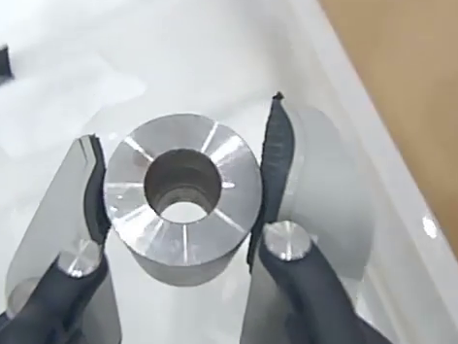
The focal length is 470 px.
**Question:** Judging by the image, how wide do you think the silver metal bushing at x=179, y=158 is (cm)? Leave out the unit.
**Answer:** 3.7

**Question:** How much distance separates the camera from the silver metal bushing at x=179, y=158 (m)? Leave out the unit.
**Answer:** 0.114

